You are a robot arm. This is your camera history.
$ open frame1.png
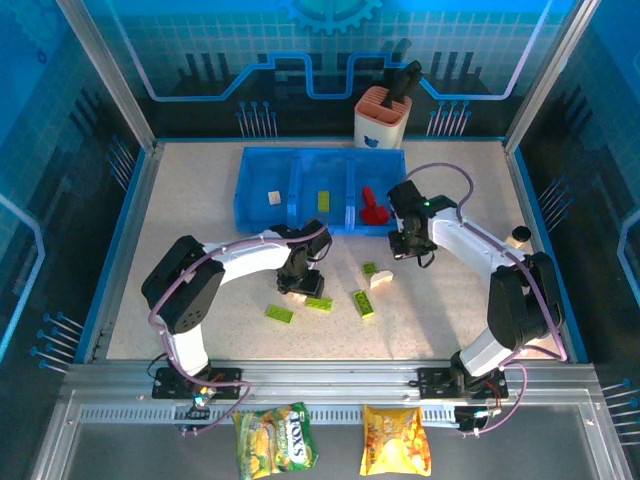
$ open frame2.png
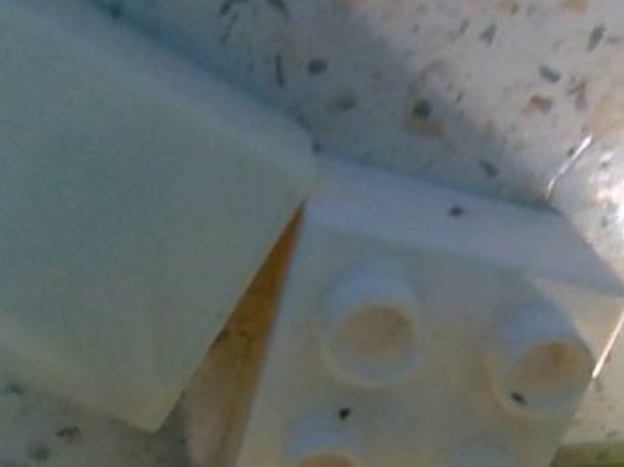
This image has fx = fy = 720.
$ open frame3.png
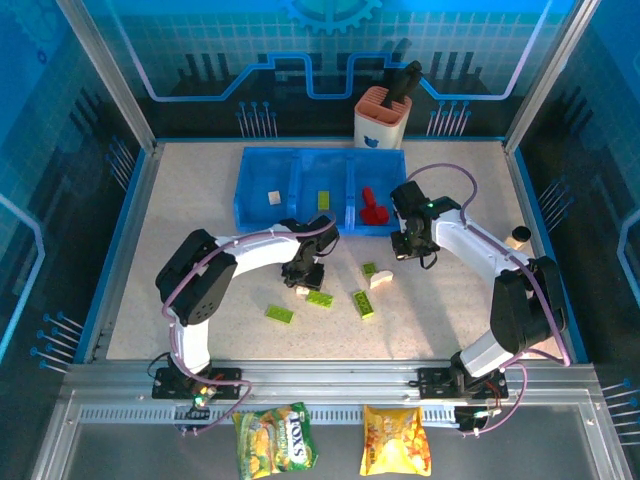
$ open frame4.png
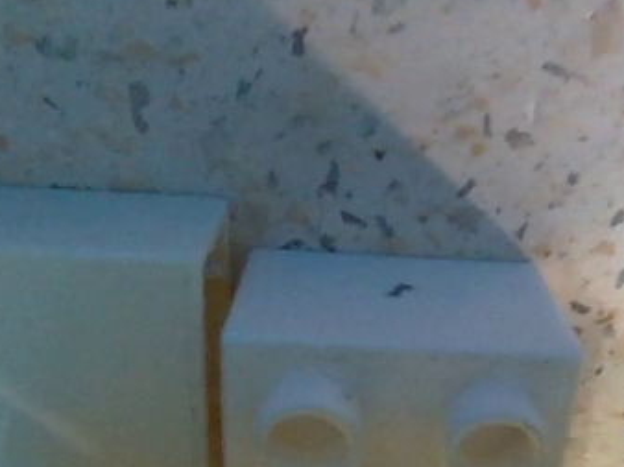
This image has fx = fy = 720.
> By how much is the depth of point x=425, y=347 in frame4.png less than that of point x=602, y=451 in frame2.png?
30mm
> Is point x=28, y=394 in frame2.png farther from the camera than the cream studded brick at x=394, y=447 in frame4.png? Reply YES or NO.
YES
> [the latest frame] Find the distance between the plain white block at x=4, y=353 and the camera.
Approx. 68mm
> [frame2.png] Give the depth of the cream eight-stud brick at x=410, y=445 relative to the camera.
Approx. 71mm
